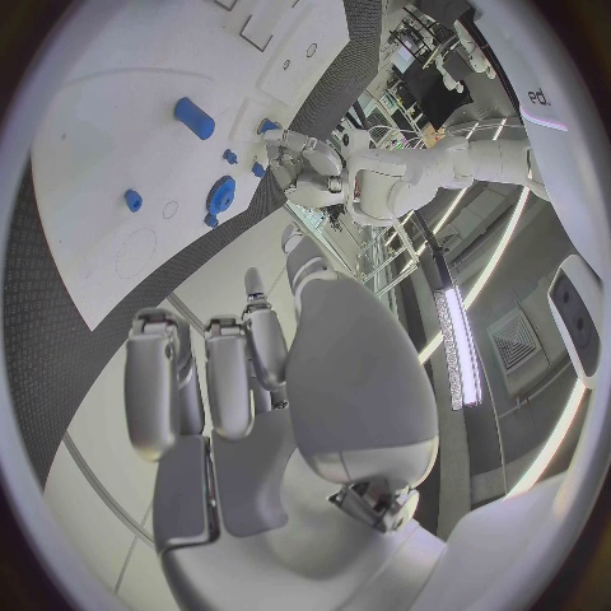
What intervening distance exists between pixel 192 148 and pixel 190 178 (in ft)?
0.13

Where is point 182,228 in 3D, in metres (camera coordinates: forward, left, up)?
(0.228, 0.189, 0.099)

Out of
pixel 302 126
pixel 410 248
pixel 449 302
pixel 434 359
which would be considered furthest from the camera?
pixel 434 359

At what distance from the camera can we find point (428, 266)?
2545mm

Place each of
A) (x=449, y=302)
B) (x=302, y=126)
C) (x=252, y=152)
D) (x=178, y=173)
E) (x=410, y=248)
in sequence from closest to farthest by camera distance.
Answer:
(x=178, y=173) → (x=252, y=152) → (x=302, y=126) → (x=449, y=302) → (x=410, y=248)

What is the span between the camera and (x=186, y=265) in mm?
326

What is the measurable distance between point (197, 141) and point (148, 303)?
0.813 ft

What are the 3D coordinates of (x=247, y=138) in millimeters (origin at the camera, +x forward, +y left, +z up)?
(207, 80, 204)

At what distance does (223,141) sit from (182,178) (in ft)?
0.23

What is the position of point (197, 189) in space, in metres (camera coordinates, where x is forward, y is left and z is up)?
(0.202, 0.148, 0.136)

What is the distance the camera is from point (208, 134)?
0.10 m

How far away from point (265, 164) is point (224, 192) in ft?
0.47

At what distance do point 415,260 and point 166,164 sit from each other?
5.245 feet

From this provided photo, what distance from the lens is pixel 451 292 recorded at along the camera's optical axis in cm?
52.6

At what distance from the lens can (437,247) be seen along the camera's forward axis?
594 mm

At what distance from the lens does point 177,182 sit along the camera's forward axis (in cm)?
15.8

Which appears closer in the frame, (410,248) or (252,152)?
(252,152)

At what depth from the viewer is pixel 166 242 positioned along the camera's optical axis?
0.683 ft

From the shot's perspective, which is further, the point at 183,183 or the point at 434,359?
the point at 434,359

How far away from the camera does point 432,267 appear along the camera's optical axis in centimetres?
246.4

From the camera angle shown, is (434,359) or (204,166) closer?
(204,166)

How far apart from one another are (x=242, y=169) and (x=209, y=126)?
20.6cm

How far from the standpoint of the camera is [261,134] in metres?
0.23
